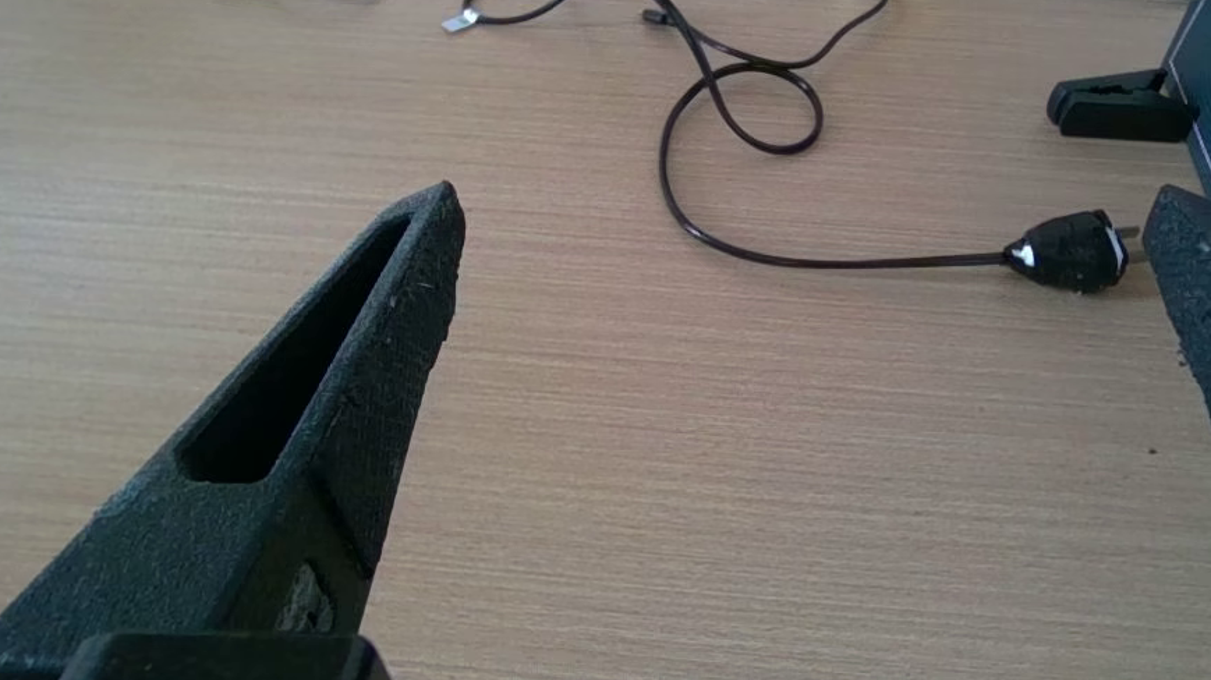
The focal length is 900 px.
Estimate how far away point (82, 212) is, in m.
0.37
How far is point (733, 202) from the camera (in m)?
0.38
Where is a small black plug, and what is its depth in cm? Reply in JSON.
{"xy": [1069, 254], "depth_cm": 34.1}
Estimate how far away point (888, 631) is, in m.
0.26
